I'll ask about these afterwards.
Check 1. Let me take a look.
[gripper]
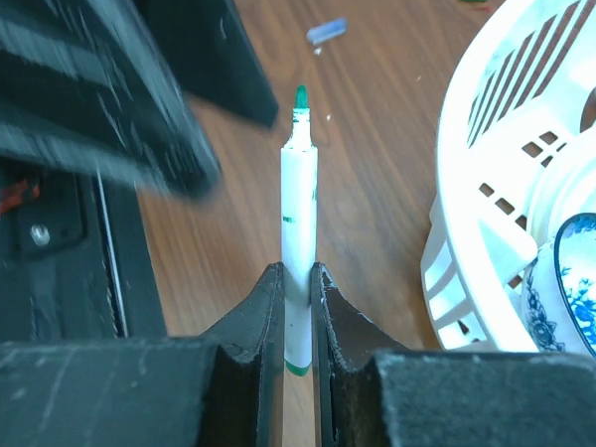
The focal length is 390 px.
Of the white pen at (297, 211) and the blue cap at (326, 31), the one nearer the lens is the white pen.
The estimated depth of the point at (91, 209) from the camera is 350 mm.
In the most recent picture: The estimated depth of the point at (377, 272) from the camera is 317 mm.
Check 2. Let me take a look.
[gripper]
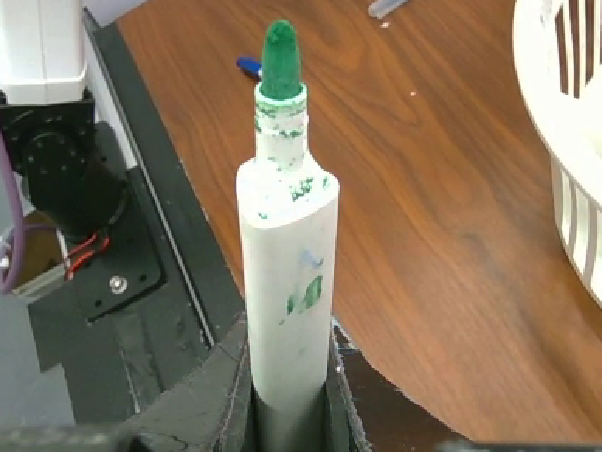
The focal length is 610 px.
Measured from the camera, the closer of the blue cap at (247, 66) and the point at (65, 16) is the point at (65, 16).
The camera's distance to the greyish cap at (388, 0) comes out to 557 mm.
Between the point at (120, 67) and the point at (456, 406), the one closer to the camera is the point at (456, 406).
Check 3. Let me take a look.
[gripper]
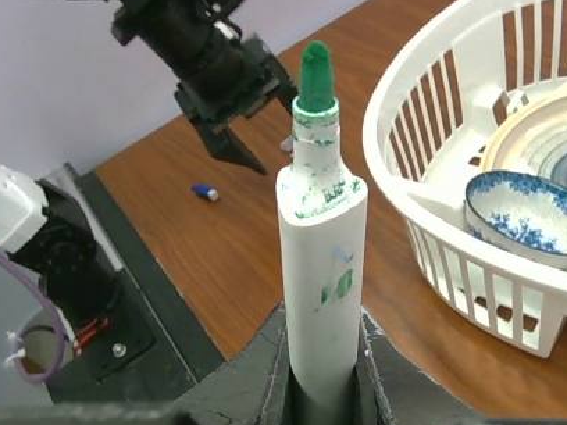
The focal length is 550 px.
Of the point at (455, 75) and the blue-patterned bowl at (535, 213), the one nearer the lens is the blue-patterned bowl at (535, 213).
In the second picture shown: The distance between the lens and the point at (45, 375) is 453 mm.
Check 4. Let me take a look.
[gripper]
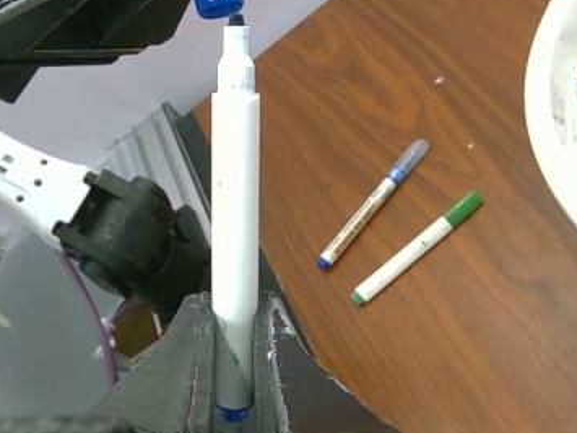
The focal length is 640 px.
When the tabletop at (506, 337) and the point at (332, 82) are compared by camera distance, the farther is the point at (332, 82).
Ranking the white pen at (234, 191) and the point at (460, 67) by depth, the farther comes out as the point at (460, 67).
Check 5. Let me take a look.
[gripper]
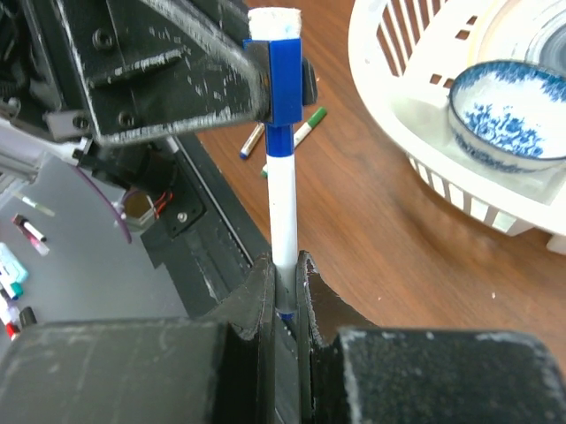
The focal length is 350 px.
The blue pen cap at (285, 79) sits 92 mm from the camera.
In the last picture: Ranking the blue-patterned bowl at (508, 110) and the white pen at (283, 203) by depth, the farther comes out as the blue-patterned bowl.
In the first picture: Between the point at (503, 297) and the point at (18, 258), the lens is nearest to the point at (503, 297).
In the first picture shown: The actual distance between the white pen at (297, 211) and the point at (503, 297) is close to 85 mm.
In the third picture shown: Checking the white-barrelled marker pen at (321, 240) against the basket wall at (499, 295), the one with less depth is the white-barrelled marker pen.
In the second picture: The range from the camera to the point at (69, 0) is 363 mm.
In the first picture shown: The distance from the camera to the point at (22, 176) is 352 mm.
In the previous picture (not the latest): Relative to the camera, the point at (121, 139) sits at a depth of 808 mm.
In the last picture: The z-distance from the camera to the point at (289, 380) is 393 mm.
